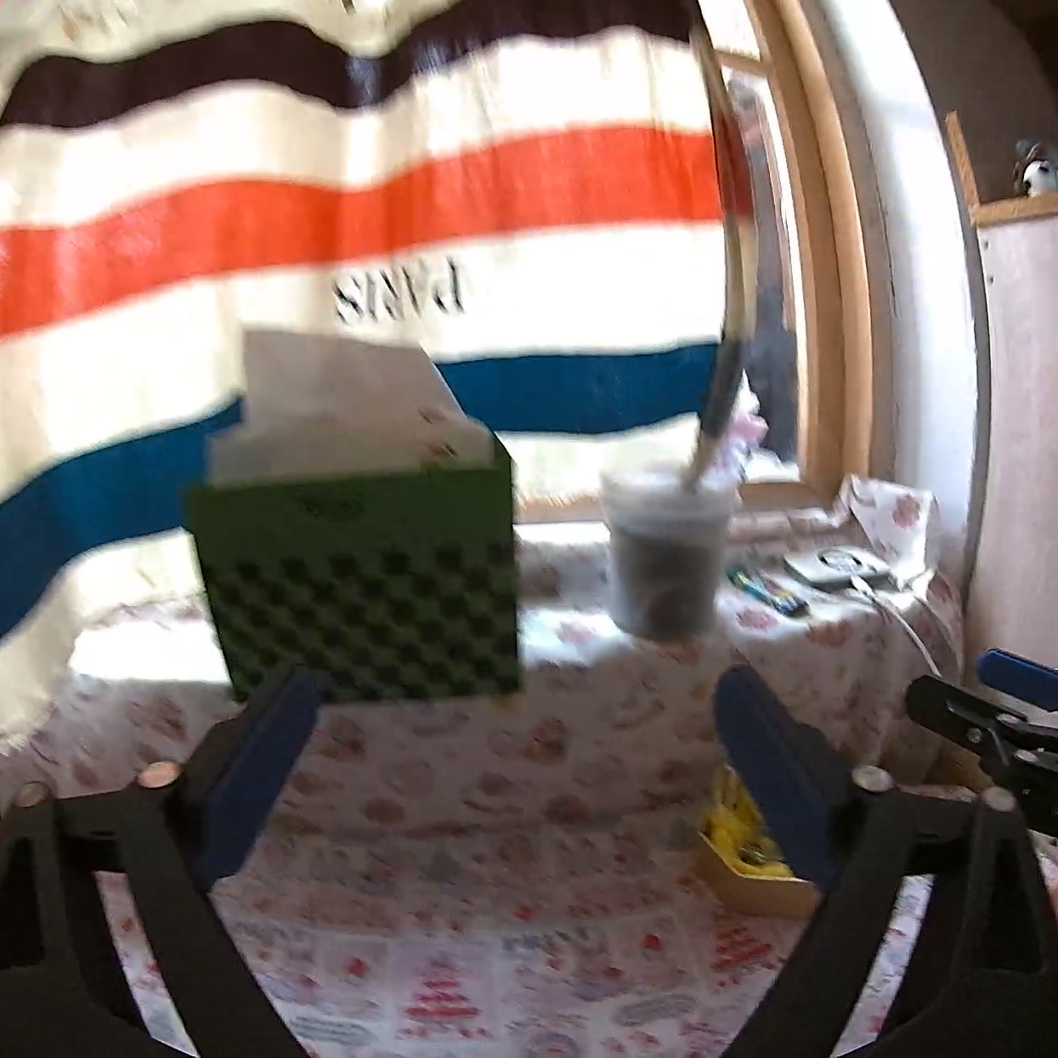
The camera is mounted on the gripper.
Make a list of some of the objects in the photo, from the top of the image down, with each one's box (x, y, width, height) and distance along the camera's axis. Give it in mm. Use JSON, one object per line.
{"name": "white paper", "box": [207, 328, 287, 159], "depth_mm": 274}
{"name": "small cardboard box", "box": [184, 438, 337, 263], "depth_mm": 256}
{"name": "white electronic device", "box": [784, 546, 107, 45], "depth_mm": 379}
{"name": "small cardboard box", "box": [693, 840, 128, 79], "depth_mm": 218}

